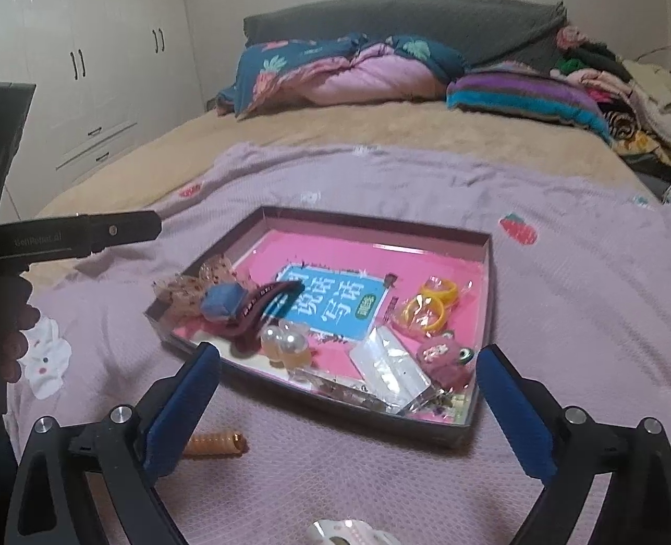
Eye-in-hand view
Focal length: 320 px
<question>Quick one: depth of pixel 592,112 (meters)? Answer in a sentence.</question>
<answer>From the lens, pixel 592,112 is about 0.742 metres away.</answer>
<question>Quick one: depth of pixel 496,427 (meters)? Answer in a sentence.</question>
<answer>From the lens, pixel 496,427 is about 0.192 metres away.</answer>
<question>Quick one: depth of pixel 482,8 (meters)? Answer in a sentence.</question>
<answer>From the lens, pixel 482,8 is about 1.256 metres away.</answer>
